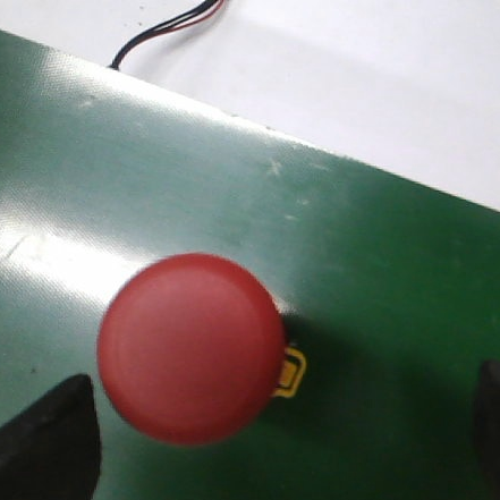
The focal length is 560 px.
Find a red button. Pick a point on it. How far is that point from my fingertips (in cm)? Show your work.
Where the fingertips would meet: at (295, 412), depth ~ 11.7 cm
Red button: at (192, 346), depth ~ 10.3 cm
Forward = object depth - fingertip depth = 10.3 - 11.7 = -1.4 cm
Right of the fingertips ~ -1.9 cm
Down from the fingertips ~ -1.6 cm
Straight-line distance = sqrt(forward**2 + right**2 + down**2) = sqrt((-1.4)**2 + (-1.9)**2 + (-1.6)**2) = 2.9 cm
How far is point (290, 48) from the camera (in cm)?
27.8
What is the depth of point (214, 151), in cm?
19.3
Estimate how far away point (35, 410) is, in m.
0.096
